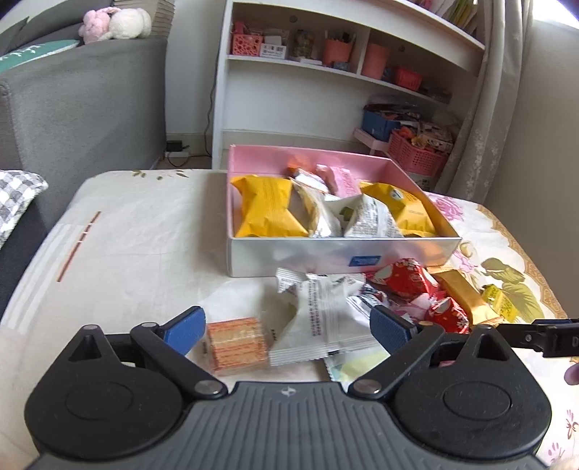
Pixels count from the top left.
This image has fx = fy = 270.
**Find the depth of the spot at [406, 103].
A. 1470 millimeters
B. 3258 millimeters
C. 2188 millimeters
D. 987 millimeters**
D

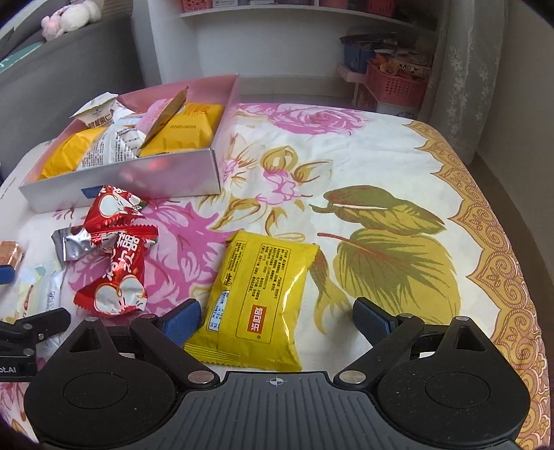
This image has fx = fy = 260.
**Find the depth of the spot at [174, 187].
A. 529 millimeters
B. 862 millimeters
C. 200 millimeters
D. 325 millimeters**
C

